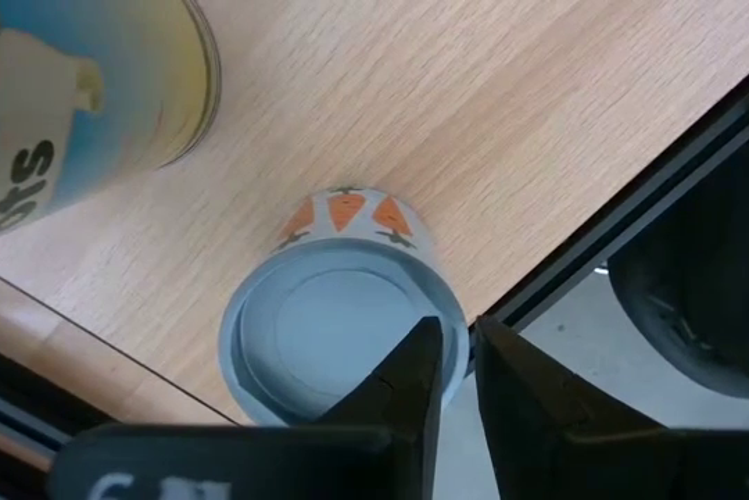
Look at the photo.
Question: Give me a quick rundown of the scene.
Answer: A black two-finger gripper is over a light wood-grain surface, close to a round container with a grey-blue end and orange carrot pictures on its side. Another cylinder with a blue and yellow printed side lies at the upper left. Past the dark edge of the surface, a grey floor and a rounded black object show on the right.

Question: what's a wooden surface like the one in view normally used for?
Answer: Putting things on, or working at

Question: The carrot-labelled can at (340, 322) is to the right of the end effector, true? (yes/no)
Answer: No.

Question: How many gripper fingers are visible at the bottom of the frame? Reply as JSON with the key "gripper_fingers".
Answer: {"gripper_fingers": 2}

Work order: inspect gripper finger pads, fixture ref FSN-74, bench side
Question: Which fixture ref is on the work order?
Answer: FSN-74

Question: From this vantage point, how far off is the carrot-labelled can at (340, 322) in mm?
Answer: 124 mm or so.

